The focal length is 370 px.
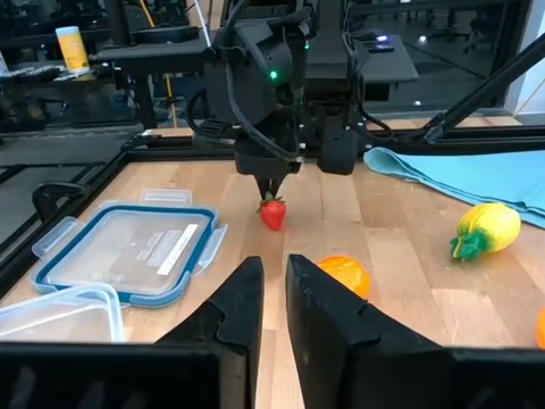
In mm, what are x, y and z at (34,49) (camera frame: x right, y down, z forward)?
(-2097, -1370, 3059)

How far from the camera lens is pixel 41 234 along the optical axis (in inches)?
16.75

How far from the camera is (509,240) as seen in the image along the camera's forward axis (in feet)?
1.236

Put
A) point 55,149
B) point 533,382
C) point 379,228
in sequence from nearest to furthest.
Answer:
point 533,382, point 379,228, point 55,149

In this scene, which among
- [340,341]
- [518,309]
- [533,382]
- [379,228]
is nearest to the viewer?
[533,382]

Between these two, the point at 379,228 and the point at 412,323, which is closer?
the point at 412,323

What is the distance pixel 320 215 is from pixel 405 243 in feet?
0.350

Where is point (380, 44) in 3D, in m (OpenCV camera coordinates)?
(0.320, -0.475, 1.122)

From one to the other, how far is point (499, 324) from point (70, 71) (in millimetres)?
2112

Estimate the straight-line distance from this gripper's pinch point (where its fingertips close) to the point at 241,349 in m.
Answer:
0.054

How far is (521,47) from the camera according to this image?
3.057m

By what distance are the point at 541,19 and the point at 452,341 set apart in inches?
136.50

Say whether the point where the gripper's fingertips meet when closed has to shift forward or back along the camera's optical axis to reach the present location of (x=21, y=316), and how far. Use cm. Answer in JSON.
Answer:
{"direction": "forward", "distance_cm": 14.2}

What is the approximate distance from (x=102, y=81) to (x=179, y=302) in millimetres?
1714

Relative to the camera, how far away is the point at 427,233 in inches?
16.92

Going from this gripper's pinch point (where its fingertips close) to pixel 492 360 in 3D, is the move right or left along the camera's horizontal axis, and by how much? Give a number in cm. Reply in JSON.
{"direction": "right", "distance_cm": 2.0}

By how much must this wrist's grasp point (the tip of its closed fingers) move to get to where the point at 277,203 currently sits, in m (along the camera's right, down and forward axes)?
(0.004, -0.021, 0.342)

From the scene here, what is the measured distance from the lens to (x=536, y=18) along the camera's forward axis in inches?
114.54

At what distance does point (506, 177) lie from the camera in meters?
0.515

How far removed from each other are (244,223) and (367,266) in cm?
15.8

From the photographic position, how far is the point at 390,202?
1.606ft

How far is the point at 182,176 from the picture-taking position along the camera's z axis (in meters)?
0.583

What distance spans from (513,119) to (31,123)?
3885mm

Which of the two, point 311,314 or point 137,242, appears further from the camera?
point 137,242

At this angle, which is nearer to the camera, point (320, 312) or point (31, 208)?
point (320, 312)

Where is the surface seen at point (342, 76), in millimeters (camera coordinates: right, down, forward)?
(71, -131, 384)

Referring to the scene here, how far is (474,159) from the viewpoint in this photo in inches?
22.17
